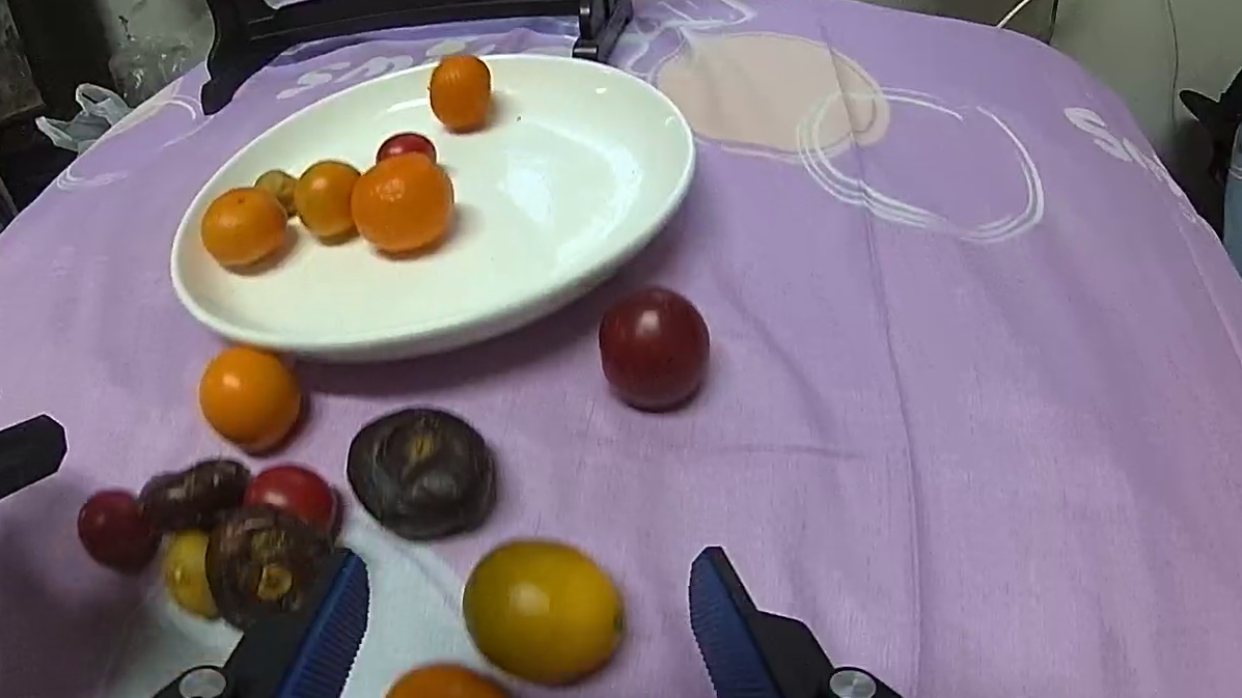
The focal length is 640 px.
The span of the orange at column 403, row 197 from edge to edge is 1.8 inches.
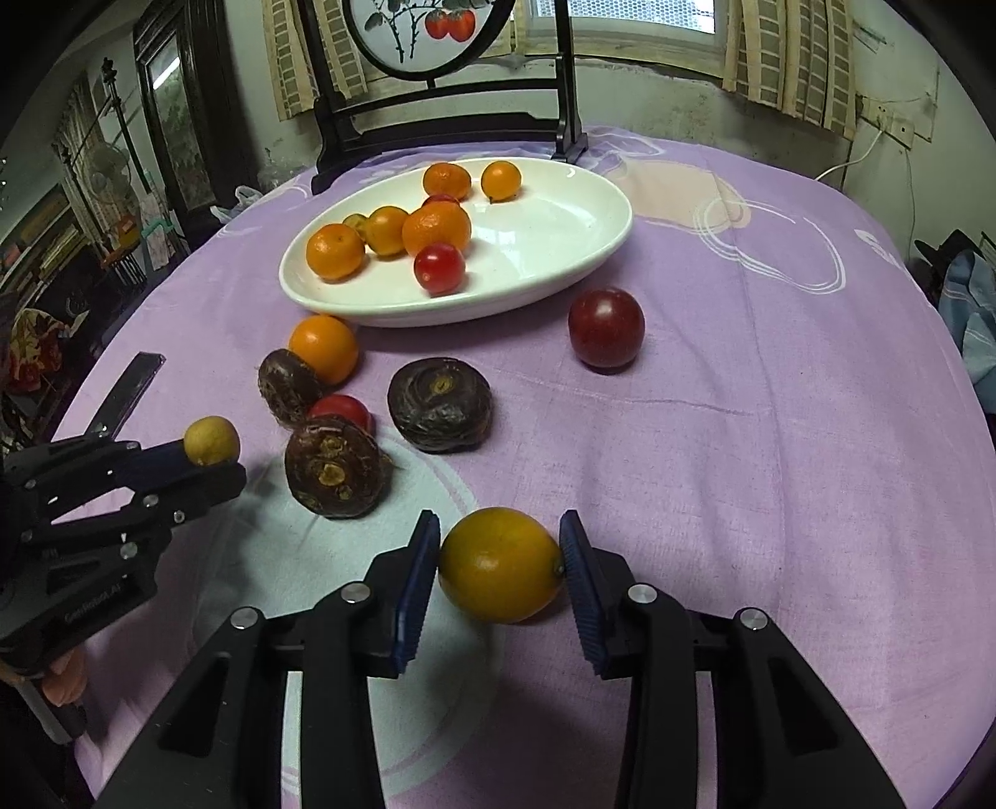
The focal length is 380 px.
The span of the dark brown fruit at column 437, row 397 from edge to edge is 1.7 inches.
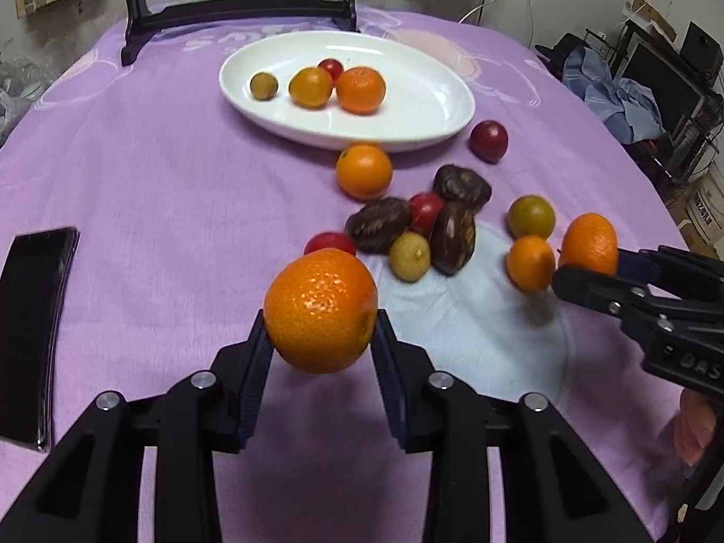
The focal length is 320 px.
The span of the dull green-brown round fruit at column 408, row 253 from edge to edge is 1.1 inches.
